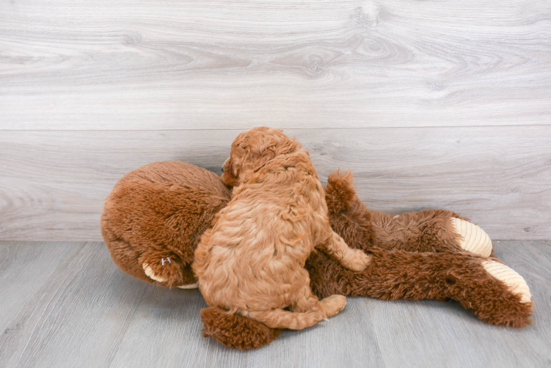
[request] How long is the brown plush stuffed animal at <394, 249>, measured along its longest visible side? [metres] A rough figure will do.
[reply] 0.65
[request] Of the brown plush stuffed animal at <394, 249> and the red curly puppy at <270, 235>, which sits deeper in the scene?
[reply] brown plush stuffed animal
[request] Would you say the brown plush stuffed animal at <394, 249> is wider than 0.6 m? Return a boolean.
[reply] False
